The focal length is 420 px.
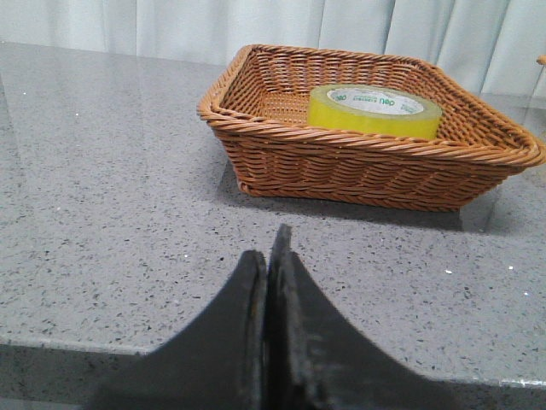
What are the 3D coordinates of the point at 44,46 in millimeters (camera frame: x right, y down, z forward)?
(-406, -247, 749)

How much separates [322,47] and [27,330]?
649 millimetres

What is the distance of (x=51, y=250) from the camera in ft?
0.783

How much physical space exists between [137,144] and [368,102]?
8.66 inches

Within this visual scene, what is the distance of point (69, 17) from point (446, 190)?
695mm

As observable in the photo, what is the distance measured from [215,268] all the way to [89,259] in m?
0.070

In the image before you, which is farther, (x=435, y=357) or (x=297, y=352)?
(x=435, y=357)

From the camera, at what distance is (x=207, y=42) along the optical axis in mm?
735

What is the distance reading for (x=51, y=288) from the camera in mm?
212

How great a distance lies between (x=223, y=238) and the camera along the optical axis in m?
0.265

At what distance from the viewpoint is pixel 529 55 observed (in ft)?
2.388

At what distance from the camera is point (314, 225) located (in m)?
0.289

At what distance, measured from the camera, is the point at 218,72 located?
2.300 ft

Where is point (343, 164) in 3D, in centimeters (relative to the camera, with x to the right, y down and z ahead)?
(4.7, -1.4, 28.0)

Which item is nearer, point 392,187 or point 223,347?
point 223,347

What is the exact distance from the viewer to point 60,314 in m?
0.198

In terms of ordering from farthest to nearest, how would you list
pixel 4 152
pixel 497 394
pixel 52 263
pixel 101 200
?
pixel 4 152
pixel 101 200
pixel 52 263
pixel 497 394

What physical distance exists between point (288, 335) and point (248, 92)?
403mm

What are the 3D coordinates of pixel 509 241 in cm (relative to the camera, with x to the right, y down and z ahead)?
(16.6, 3.9, 29.6)

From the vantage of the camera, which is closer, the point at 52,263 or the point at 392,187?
the point at 52,263

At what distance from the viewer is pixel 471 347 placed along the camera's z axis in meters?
0.204

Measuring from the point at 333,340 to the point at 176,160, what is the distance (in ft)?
1.034

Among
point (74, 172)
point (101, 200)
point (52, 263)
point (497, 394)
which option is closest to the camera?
point (497, 394)
